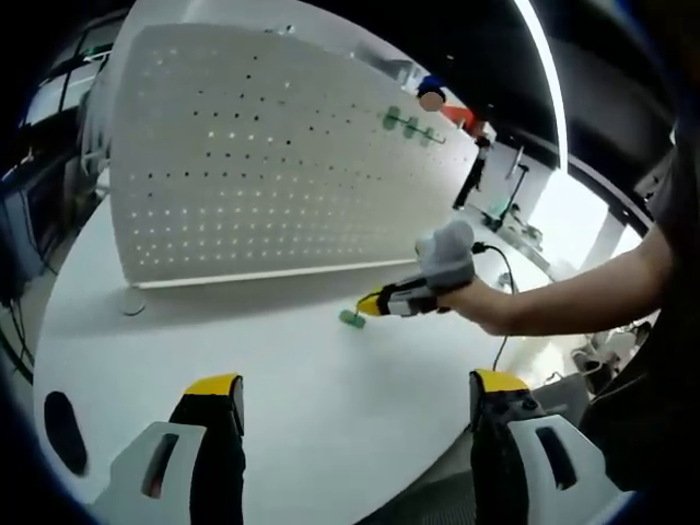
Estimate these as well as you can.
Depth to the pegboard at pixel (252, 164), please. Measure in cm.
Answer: The depth is 26.2 centimetres.
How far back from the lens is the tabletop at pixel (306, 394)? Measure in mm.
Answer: It's 248 millimetres away.
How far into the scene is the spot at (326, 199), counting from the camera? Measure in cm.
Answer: 36.6 centimetres or so.
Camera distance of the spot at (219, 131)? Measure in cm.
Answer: Its depth is about 20.8 centimetres.
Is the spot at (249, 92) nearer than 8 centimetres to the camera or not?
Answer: No.
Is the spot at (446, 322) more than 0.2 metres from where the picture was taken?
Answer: Yes.
